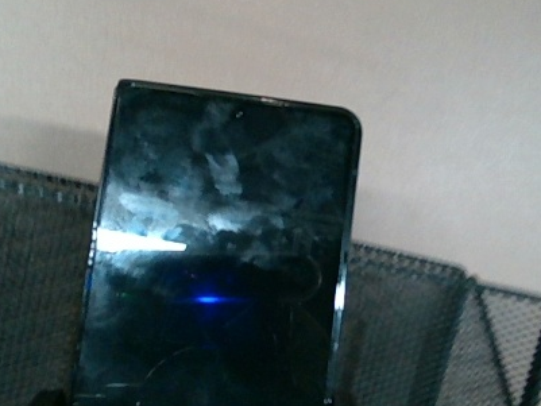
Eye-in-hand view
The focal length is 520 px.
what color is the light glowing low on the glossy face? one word Blue
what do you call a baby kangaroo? A joey
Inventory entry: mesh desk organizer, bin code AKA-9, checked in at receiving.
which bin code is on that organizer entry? AKA-9
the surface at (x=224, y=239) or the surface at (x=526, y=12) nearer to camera surface at (x=224, y=239)
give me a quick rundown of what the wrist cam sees A dark phone-like slab with a smudged, glossy face stands upright in the middle of the view, with a white glare and a small blue glow on it. Behind it are dark mesh panels, like a desk organizer or basket. The background above is a plain pale wall.
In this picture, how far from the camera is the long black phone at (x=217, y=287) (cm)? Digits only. 13.9
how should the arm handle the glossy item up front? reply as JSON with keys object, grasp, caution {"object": "dark phone-like slab", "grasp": "grip gently by the side edges with soft pads", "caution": "don't press on or scratch the glossy face, and don't drop it"}
